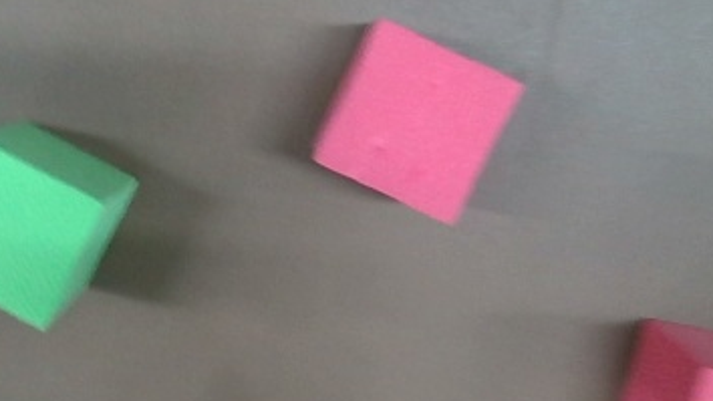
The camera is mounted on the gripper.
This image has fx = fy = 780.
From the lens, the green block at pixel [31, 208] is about 30.7 cm away.
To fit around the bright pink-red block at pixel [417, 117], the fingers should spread 6.2 cm.
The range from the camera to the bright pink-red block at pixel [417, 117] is 29.5 cm.
